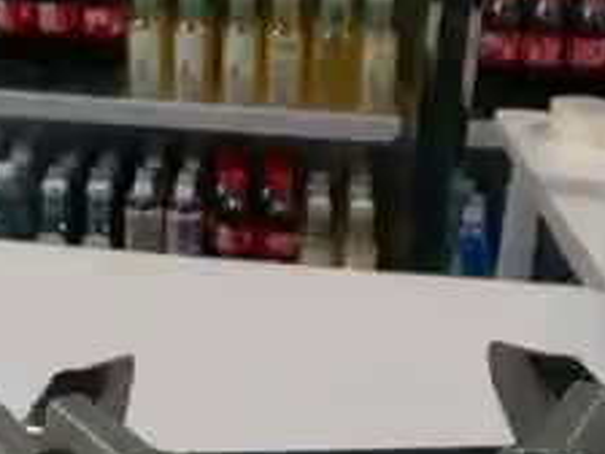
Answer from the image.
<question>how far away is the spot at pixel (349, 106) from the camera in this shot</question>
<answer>Close to 1402 millimeters.</answer>
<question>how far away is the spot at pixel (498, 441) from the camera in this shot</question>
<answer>Close to 510 millimeters.</answer>
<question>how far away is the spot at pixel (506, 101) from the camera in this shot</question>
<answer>Close to 1406 millimeters.</answer>
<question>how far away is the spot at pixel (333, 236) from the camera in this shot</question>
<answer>Close to 1491 millimeters.</answer>
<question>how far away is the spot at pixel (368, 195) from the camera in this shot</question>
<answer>Close to 1500 millimeters.</answer>
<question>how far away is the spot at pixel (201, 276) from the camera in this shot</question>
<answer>Close to 672 millimeters.</answer>
